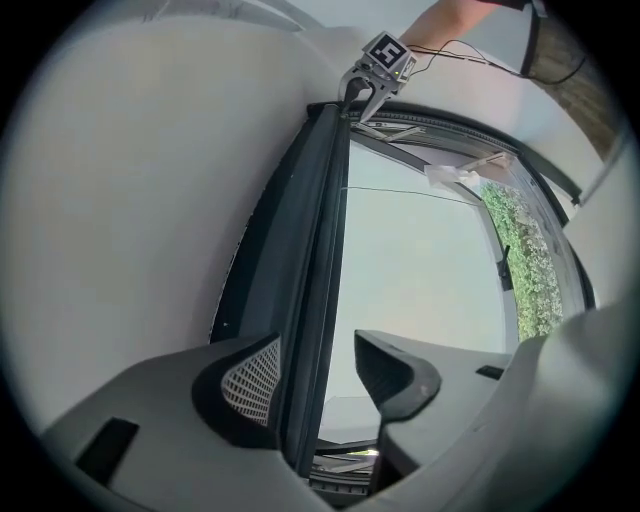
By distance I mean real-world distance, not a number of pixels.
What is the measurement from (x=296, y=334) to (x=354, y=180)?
419 millimetres

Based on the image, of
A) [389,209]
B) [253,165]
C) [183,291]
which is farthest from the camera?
[389,209]

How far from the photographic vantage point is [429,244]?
362 millimetres

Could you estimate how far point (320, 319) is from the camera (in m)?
0.147

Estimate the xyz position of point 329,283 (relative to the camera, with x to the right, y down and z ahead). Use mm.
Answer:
(10, 32, 165)

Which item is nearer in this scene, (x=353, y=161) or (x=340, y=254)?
(x=340, y=254)

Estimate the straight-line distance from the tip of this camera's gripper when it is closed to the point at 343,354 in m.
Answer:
0.169

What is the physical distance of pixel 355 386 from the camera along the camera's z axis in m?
0.208

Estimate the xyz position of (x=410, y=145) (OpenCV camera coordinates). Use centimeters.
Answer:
(34.1, -41.7, 45.2)

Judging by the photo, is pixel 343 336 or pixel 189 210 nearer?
pixel 189 210

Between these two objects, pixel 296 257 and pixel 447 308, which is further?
pixel 447 308

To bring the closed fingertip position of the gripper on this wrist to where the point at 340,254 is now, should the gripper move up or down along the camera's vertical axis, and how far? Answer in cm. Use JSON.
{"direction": "up", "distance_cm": 5.4}

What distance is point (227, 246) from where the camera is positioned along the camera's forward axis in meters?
0.199

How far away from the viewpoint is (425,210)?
416mm

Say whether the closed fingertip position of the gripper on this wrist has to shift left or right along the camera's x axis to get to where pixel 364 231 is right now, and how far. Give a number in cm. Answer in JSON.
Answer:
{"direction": "right", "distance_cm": 9.3}

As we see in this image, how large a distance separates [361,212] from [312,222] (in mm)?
222

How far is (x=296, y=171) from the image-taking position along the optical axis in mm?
215

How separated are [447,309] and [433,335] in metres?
0.082

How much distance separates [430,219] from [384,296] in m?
0.312

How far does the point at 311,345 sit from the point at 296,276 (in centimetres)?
7.2

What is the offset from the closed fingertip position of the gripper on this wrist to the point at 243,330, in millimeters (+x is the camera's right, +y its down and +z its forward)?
(-86, 24, 24)

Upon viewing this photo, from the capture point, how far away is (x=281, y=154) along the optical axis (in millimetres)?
316

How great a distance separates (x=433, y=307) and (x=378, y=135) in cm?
57.1

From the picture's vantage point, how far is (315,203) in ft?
0.632

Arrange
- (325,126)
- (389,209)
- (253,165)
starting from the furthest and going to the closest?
(389,209)
(325,126)
(253,165)

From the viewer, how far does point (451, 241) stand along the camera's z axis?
38.7 centimetres

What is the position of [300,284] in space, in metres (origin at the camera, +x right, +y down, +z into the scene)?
(-0.021, 0.031, 0.155)
